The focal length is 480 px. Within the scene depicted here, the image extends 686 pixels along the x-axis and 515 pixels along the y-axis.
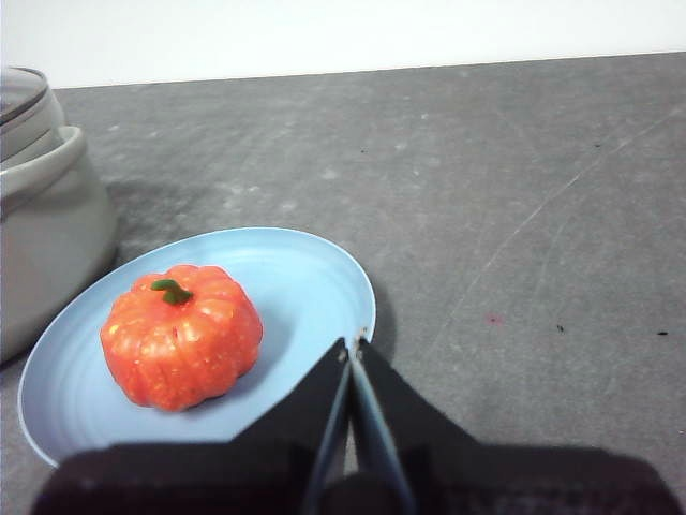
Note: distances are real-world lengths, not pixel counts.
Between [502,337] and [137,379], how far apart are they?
7.73 inches

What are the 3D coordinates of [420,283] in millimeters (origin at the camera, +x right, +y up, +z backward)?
(47, -19, -326)

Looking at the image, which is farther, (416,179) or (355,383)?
(416,179)

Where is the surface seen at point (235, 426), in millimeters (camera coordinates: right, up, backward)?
(-60, -88, -251)

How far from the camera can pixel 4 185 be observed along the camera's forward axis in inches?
9.85

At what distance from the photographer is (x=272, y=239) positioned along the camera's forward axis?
35.7cm

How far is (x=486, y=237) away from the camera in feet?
1.174

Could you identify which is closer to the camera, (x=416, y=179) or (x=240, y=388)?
(x=240, y=388)

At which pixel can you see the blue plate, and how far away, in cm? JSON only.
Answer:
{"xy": [310, 279], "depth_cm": 33.5}

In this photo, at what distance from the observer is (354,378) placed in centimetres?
10.9

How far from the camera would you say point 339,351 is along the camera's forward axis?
0.381ft

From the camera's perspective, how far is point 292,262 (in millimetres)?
348

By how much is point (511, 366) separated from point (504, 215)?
15.1 cm

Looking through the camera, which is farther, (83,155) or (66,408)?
(83,155)

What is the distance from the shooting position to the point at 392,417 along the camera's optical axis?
8.6cm

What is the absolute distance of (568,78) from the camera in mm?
606

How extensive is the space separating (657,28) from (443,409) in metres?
0.644

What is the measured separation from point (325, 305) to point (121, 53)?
2.389ft
